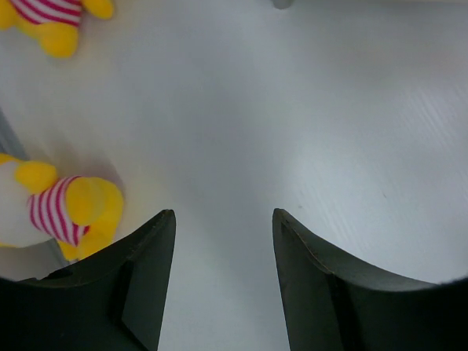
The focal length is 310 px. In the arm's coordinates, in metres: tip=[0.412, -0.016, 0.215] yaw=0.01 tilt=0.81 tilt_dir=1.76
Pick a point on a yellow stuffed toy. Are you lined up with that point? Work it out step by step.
Yellow stuffed toy: at (48, 14)
Going straight down, the gripper lands at: (258, 182)
Offset right in the image ≈ -0.205 m
Offset up in the image ≈ 0.173 m
Image right, in the arm's axes = (cos(yaw), sin(yaw)) = (cos(0.01), sin(0.01)) = (1.000, 0.010)
Image up, in the arm's axes = (-sin(yaw), cos(yaw)) = (-0.010, 1.000)
Move = offset right × image right + offset up × image up = -0.205 × (1.000, 0.010) + 0.173 × (-0.010, 1.000) = (-0.207, 0.171) m
Target = tip + move = (0.412, -0.016) + (-0.207, 0.171) = (0.205, 0.155) m
Length of the move = √((-0.207)² + 0.171²) = 0.268 m
Lined up (within 0.02 m)? 0.268 ≥ 0.02, so no
